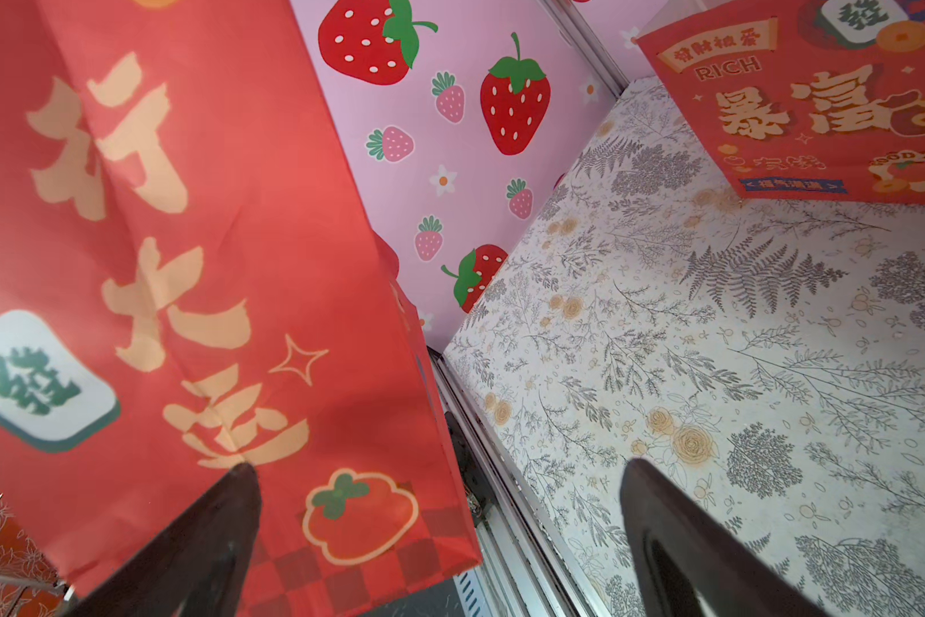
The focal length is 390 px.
TCP lateral offset to the bag at <808, 52> (centimetres; count right as positive) = 30.3
Hand cam up/down from the gripper axis for the bag at <808, 52> = up
fingertips to the bag at <808, 52> along approach axis (centimetres) = 29.7
